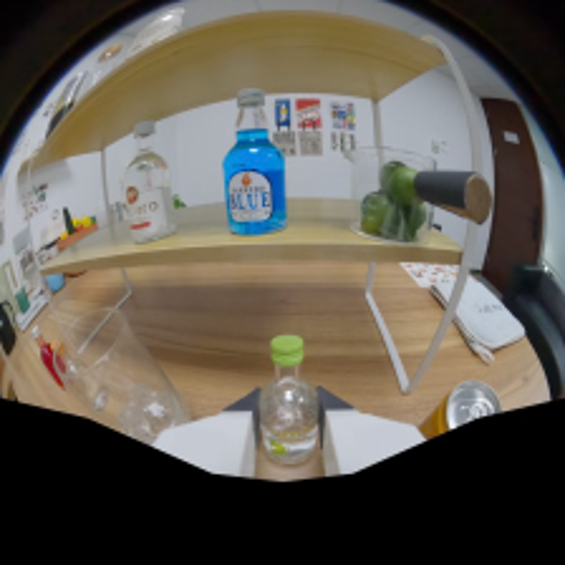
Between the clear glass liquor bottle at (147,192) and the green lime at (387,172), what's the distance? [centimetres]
15.3cm.
